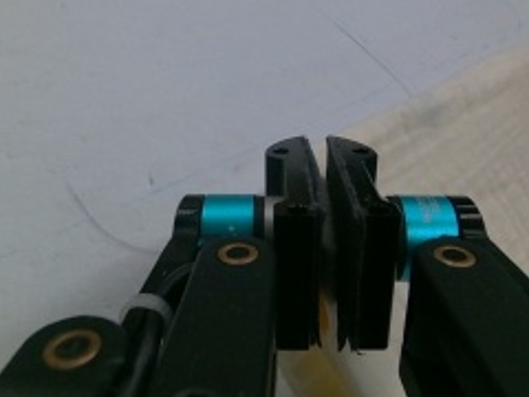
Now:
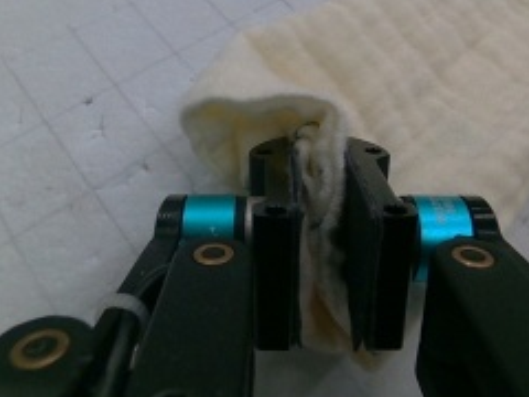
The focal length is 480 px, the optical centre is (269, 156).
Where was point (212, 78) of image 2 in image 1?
out of view
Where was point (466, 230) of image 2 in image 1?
on the gripper
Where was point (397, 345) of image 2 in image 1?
on the gripper
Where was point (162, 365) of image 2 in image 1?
on the gripper
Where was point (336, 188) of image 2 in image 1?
moved
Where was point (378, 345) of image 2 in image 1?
on the gripper
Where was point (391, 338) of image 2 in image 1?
on the gripper
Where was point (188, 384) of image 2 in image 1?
on the gripper
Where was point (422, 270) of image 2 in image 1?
on the gripper
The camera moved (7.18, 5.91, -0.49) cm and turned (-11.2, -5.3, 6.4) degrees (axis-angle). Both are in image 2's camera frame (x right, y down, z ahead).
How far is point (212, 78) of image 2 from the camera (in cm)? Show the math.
In image 1: out of view, so can't triangulate
Estimated depth ≈ 10.3 cm
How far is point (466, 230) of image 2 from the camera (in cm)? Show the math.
In image 1: it moves with the camera, so can't triangulate
Estimated depth ≈ 7.8 cm
